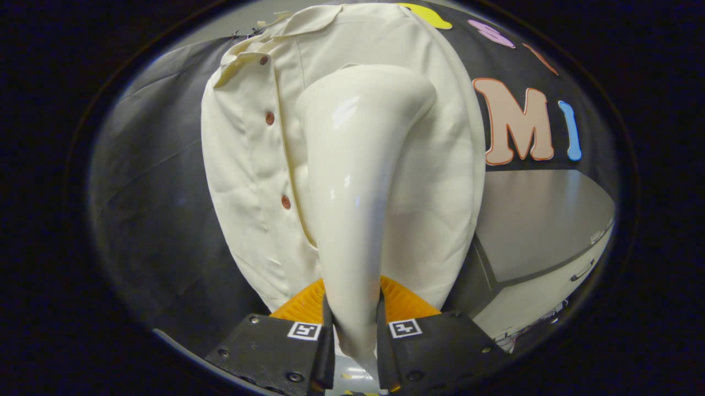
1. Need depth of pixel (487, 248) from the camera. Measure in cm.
Roughly 14.4 centimeters
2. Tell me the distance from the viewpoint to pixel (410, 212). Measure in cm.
Roughly 14.1 centimeters
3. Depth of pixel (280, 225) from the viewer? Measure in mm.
Roughly 195 millimeters
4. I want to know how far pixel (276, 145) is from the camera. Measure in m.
Roughly 0.160 meters
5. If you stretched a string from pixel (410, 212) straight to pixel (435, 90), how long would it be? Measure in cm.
Roughly 11.5 centimeters
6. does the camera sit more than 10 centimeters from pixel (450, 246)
Yes
